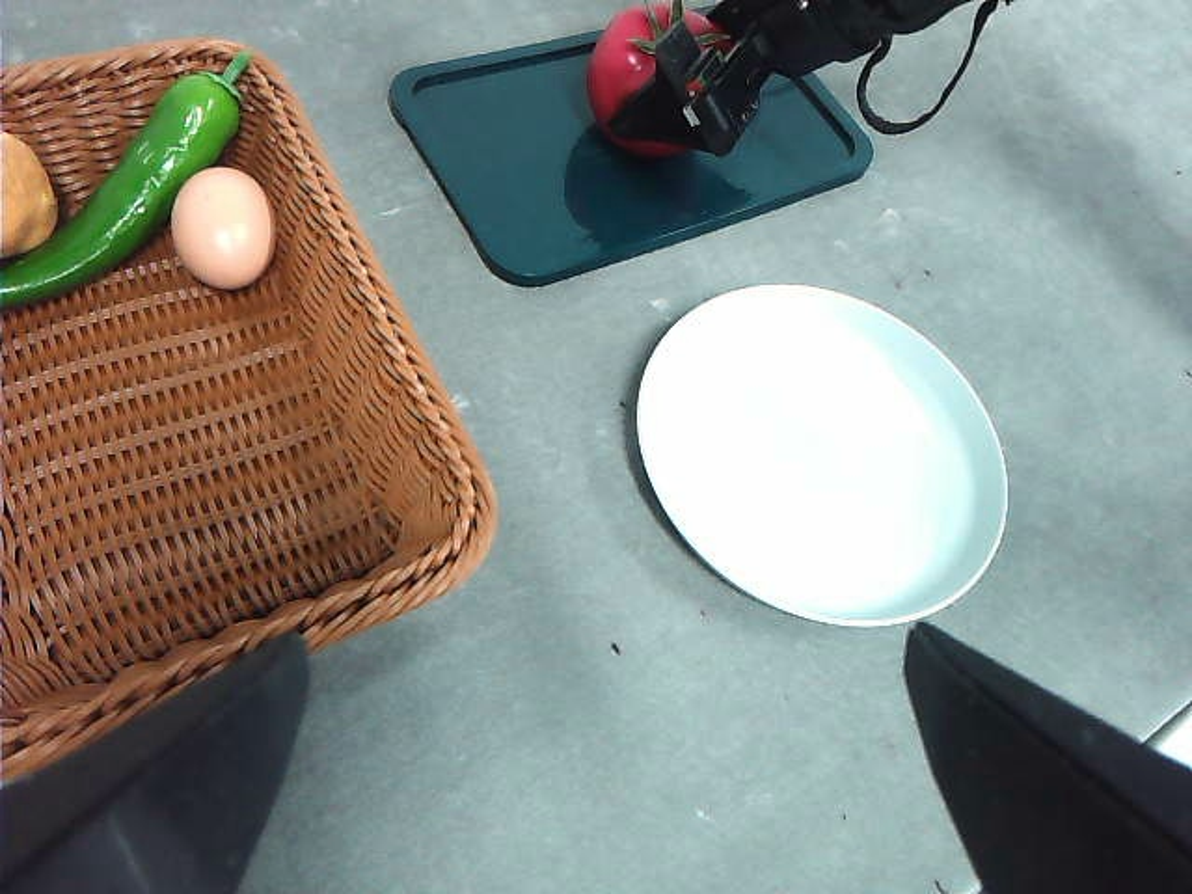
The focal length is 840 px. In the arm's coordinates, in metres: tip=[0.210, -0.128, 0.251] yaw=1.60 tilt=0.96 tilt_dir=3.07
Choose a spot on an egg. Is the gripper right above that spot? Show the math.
Egg: pixel (220, 218)
Going straight down, the gripper lands at: (524, 875)
Offset right in the picture ~ -0.150 m
Offset up in the picture ~ 0.244 m
Picture right, in the arm's axes = (cos(yaw), sin(yaw)) = (cos(1.60), sin(1.60)) = (-0.029, 1.000)
Picture up, in the arm's axes = (-sin(yaw), cos(yaw)) = (-1.000, -0.029)
Move = offset right * picture right + offset up * picture up = -0.150 * (-0.029, 1.000) + 0.244 * (-1.000, -0.029) = (-0.240, -0.157) m
New position = tip + move = (0.210, -0.128) + (-0.240, -0.157) = (-0.030, -0.285) m
Length of the move = sqrt((-0.240)**2 + (-0.157)**2) = 0.287 m
Lined up (within 0.02 m)? 0.287 >= 0.02, so no
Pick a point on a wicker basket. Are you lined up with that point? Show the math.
Wicker basket: pixel (243, 466)
Going straight down, the gripper lands at: (524, 875)
Offset right in the picture ~ -0.129 m
Offset up in the picture ~ 0.150 m
Picture right, in the arm's axes = (cos(yaw), sin(yaw)) = (cos(1.60), sin(1.60)) = (-0.029, 1.000)
Picture up, in the arm's axes = (-sin(yaw), cos(yaw)) = (-1.000, -0.029)
Move = offset right * picture right + offset up * picture up = -0.129 * (-0.029, 1.000) + 0.150 * (-1.000, -0.029) = (-0.146, -0.133) m
New position = tip + move = (0.210, -0.128) + (-0.146, -0.133) = (0.064, -0.261) m
Length of the move = sqrt((-0.146)**2 + (-0.133)**2) = 0.197 m
Lined up (within 0.02 m)? 0.197 >= 0.02, so no
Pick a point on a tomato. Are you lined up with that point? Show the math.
Tomato: pixel (623, 66)
Going straight down, the gripper lands at: (524, 875)
Offset right in the picture ~ 0.026 m
Offset up in the picture ~ 0.378 m
Picture right, in the arm's axes = (cos(yaw), sin(yaw)) = (cos(1.60), sin(1.60)) = (-0.029, 1.000)
Picture up, in the arm's axes = (-sin(yaw), cos(yaw)) = (-1.000, -0.029)
Move = offset right * picture right + offset up * picture up = 0.026 * (-0.029, 1.000) + 0.378 * (-1.000, -0.029) = (-0.379, 0.015) m
New position = tip + move = (0.210, -0.128) + (-0.379, 0.015) = (-0.169, -0.113) m
Length of the move = sqrt((-0.379)**2 + 0.015**2) = 0.379 m
Lined up (within 0.02 m)? 0.379 >= 0.02, so no
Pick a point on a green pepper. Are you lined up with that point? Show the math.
Green pepper: pixel (192, 125)
Going straight down, the gripper lands at: (524, 875)
Offset right in the picture ~ -0.169 m
Offset up in the picture ~ 0.286 m
Picture right, in the arm's axes = (cos(yaw), sin(yaw)) = (cos(1.60), sin(1.60)) = (-0.029, 1.000)
Picture up, in the arm's axes = (-sin(yaw), cos(yaw)) = (-1.000, -0.029)
Move = offset right * picture right + offset up * picture up = -0.169 * (-0.029, 1.000) + 0.286 * (-1.000, -0.029) = (-0.281, -0.177) m
New position = tip + move = (0.210, -0.128) + (-0.281, -0.177) = (-0.071, -0.305) m
Length of the move = sqrt((-0.281)**2 + (-0.177)**2) = 0.332 m
Lined up (within 0.02 m)? 0.332 >= 0.02, so no
